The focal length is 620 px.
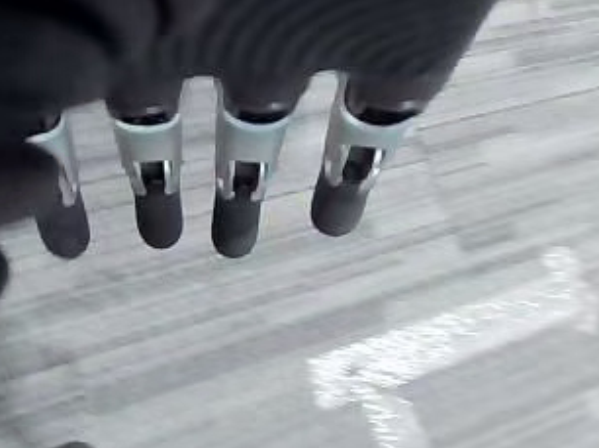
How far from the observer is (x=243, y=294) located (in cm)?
65.3

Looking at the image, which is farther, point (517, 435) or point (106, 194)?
point (517, 435)

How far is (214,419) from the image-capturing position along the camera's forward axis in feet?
1.962

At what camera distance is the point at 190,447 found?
57.8 cm

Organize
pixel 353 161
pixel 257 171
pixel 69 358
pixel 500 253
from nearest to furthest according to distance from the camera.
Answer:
pixel 353 161
pixel 257 171
pixel 69 358
pixel 500 253

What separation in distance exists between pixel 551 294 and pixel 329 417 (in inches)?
13.78

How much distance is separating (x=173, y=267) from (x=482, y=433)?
1.307ft

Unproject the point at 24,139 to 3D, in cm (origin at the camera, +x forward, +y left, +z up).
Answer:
(6.8, 3.2, 1.0)

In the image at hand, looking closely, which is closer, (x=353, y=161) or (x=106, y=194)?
(x=353, y=161)

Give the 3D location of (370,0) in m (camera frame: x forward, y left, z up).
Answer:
(0.077, -0.007, 0.025)

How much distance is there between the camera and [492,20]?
3.099 ft

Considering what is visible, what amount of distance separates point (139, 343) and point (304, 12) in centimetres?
54.9

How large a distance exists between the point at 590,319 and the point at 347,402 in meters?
0.365

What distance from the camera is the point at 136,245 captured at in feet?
2.005

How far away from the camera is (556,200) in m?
0.900

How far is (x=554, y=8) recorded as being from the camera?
1.010 meters

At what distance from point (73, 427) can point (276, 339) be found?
230 millimetres

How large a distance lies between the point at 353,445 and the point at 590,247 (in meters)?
0.439

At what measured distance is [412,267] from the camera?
0.762 metres

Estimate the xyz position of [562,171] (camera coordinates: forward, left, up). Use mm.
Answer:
(920, -334, 65)

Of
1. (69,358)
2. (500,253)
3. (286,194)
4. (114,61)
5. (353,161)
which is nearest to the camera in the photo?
(114,61)

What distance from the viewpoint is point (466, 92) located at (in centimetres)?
88.3

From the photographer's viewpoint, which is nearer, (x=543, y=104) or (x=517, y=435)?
(x=517, y=435)
